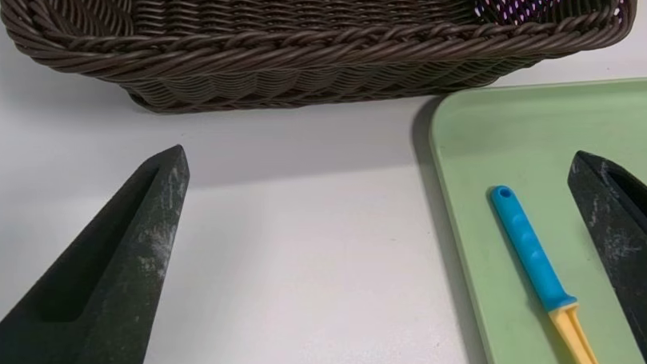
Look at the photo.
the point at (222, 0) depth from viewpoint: 13 in
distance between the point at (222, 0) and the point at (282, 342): 9 in
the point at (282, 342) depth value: 10 in
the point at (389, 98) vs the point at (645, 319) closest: the point at (645, 319)
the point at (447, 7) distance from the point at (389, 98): 3 in
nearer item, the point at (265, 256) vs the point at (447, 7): the point at (265, 256)
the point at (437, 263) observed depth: 12 in
